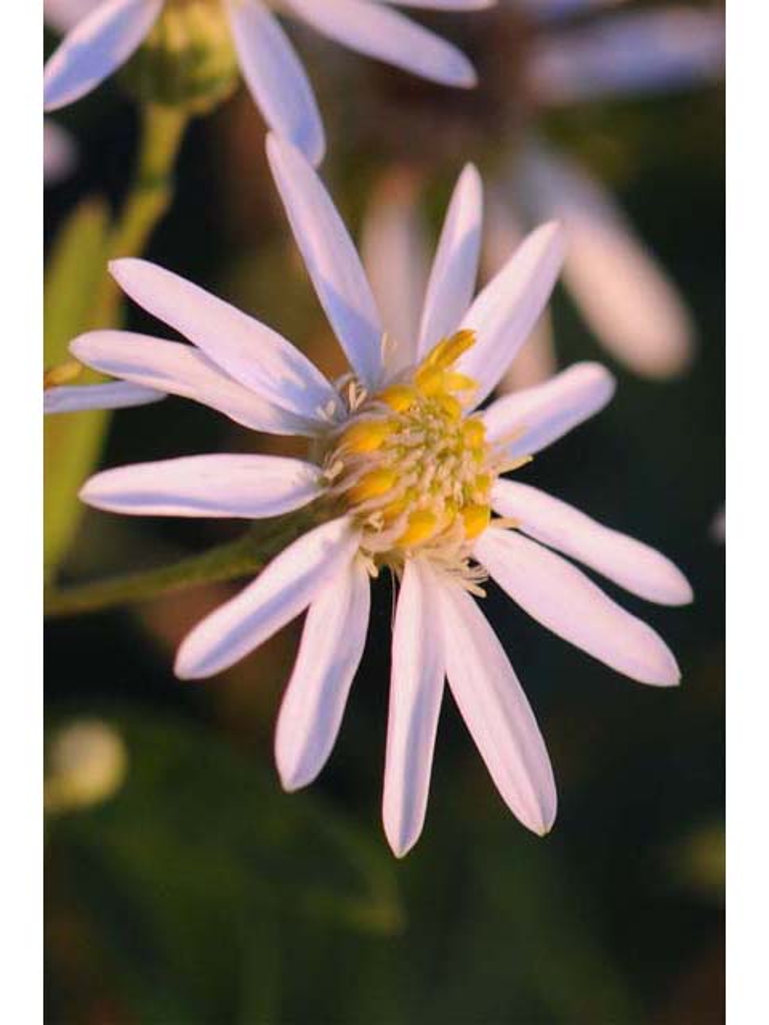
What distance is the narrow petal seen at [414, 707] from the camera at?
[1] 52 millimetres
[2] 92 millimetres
[2]
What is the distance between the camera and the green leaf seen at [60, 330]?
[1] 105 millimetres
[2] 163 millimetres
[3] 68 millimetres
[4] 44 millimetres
[1]
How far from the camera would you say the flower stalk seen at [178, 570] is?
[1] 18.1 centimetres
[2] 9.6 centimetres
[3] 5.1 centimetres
[2]
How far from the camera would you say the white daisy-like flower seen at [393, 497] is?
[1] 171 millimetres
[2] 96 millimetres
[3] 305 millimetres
[2]
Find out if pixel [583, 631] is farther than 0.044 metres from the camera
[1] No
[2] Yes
[2]
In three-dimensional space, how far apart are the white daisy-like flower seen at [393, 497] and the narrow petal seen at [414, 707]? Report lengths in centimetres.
0.8 centimetres
